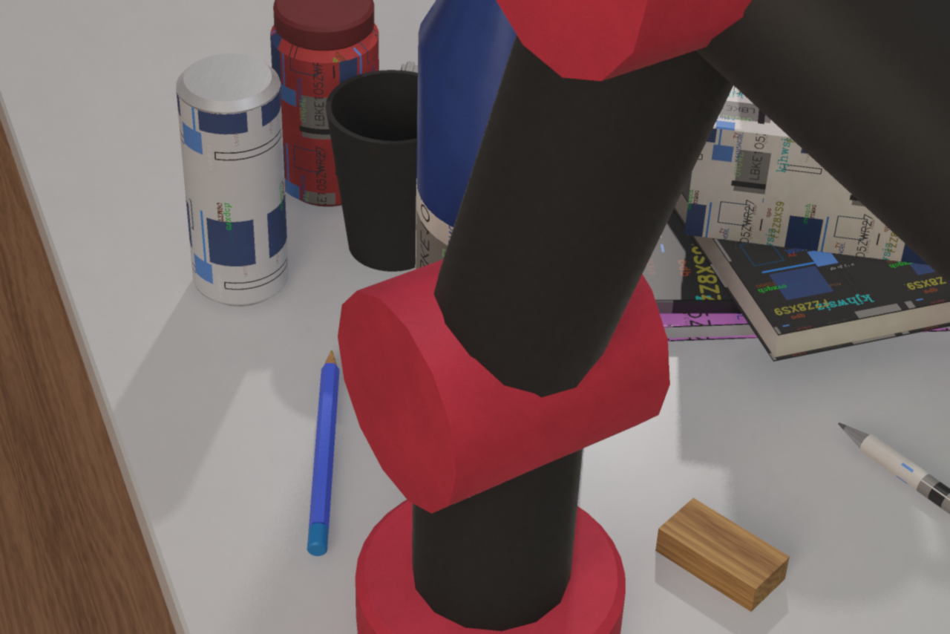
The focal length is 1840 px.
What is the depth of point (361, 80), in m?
1.02
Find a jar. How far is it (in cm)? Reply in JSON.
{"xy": [308, 78], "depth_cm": 101.9}
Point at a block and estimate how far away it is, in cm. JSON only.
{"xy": [722, 554], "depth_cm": 85.8}
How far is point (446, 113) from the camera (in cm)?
78.0
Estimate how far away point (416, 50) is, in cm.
121.7
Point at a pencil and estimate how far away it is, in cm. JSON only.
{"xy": [323, 459], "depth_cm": 90.8}
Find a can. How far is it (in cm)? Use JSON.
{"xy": [234, 177], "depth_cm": 94.9}
